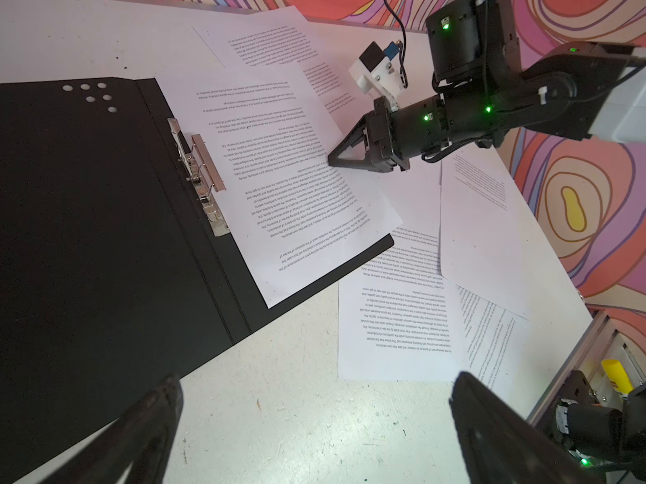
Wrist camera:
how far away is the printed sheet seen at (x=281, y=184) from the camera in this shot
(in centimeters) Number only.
34.9

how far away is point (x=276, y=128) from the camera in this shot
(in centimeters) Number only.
37.6

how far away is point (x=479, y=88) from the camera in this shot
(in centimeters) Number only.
28.3

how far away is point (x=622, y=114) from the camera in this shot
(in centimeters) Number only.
22.3

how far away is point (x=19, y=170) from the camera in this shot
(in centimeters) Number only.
23.3

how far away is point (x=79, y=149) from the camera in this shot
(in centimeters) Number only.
25.8

